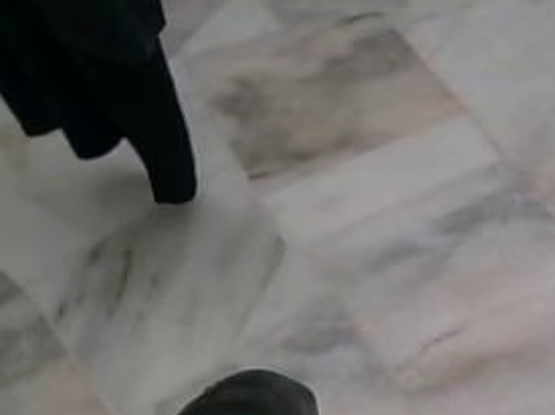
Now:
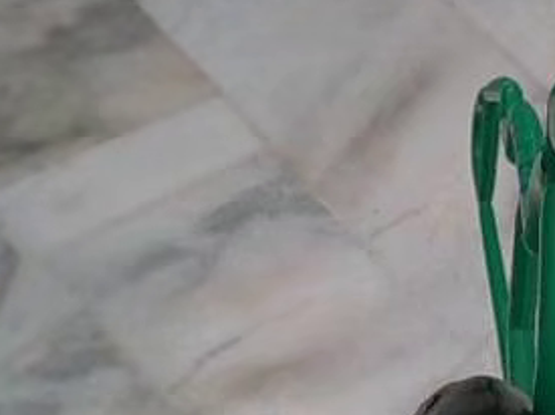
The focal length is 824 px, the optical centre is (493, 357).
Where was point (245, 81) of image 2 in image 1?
[489, 100]
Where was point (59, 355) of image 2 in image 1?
[309, 333]
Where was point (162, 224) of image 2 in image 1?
[405, 224]
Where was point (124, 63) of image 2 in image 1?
[386, 86]
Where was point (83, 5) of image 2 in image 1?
[357, 38]
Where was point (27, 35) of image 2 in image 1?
[309, 64]
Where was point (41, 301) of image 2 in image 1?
[299, 285]
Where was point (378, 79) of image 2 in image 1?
out of view
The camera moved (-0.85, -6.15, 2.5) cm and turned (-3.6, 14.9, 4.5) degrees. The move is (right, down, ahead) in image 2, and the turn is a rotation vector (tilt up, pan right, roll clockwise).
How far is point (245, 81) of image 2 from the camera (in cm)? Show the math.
Same point in image 1: (489, 100)
Lens distortion: small
Corrected for the turn = (489, 100) rotated by (3.6, -14.9, -4.5) degrees = (243, 40)
Disparity in y = 40 - 81 = -41 px
Pixels from centre = 40 - 357 = -317 px
Depth = (focal length × move down - pixels from centre × move ahead) / disparity = (824 × (-6.15) - (-317) × 2.5) / (-41) = (-5067.6 - (-792.5)) / (-41) = -4275.1 / (-41) = 104.3 cm
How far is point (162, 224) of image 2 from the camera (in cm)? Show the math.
Same point in image 1: (405, 224)
Lens distortion: small
Corrected for the turn = (405, 224) rotated by (3.6, -14.9, -4.5) degrees = (161, 176)
Disparity in y = 176 - 224 = -48 px
Pixels from centre = 176 - 357 = -181 px
Depth = (focal length × move down - pixels from centre × move ahead) / disparity = (824 × (-6.15) - (-181) × 2.5) / (-48) = (-5067.6 - (-452.5)) / (-48) = -4615.1 / (-48) = 96.1 cm
